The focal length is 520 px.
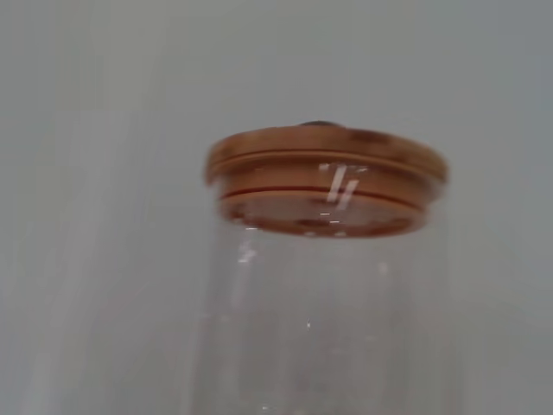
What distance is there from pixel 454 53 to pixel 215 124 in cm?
20.5

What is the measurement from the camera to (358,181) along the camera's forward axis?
0.27 meters

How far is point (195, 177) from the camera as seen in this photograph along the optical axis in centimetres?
43.8

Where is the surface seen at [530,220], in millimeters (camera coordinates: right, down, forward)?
(183, 9, 390)

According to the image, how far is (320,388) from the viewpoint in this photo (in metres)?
0.39

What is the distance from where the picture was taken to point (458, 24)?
16.91 inches

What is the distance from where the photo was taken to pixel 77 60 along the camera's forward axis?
445mm

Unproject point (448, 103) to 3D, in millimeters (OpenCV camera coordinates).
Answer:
(134, -85, 423)

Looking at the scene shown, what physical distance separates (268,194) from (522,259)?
8.52 inches

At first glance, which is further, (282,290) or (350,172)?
(282,290)

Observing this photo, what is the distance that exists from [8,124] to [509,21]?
0.41 m

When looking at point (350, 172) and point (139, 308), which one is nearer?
point (350, 172)

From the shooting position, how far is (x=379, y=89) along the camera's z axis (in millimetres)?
439

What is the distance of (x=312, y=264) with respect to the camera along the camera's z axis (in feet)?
1.31

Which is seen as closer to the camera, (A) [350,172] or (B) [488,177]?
(A) [350,172]

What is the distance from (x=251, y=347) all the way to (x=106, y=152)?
0.651ft

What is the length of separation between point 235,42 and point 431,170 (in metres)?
0.25

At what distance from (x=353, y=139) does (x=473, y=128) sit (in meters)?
0.19

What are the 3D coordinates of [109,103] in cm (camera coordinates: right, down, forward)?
(-14.5, -8.9, 44.2)

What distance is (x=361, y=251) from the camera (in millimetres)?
401

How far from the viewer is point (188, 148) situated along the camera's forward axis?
17.39 inches
